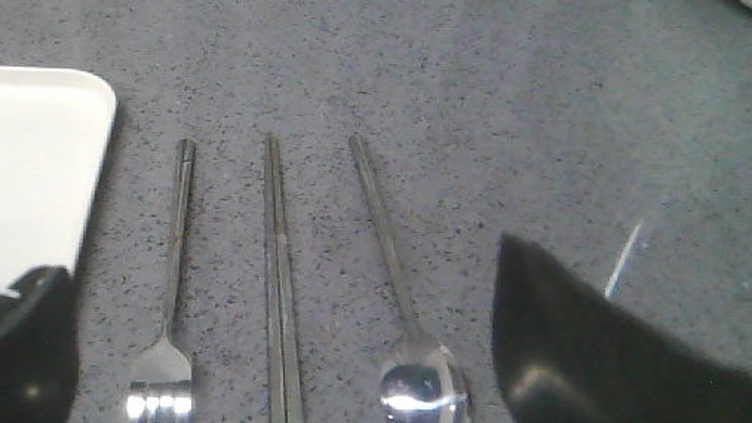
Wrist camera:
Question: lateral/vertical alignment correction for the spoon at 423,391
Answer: 0.057 metres to the right and 0.142 metres down.

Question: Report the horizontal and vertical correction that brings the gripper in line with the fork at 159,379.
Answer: 0.051 metres to the left and 0.134 metres down.

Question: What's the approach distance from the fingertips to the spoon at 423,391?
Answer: 0.145 metres.

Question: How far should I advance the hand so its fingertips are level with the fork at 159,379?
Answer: 0.142 metres.

